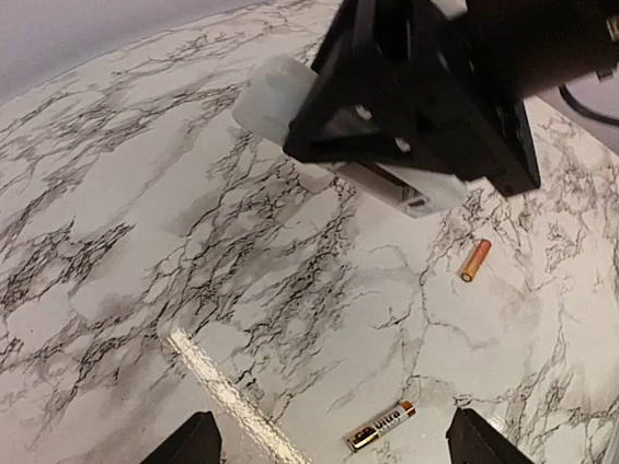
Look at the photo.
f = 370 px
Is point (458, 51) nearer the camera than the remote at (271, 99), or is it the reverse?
point (458, 51)

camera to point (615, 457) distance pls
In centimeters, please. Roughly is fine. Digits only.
17

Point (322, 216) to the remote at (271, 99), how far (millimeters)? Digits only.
139

